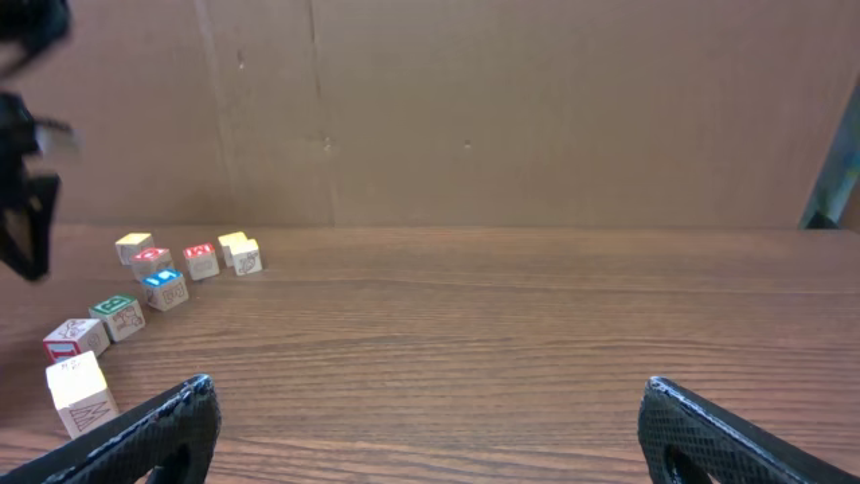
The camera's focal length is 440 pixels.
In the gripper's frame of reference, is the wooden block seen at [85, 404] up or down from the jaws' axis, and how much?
down 6.3 in
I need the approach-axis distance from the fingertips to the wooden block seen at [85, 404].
roughly 6.1 in
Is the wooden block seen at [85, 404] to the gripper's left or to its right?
left
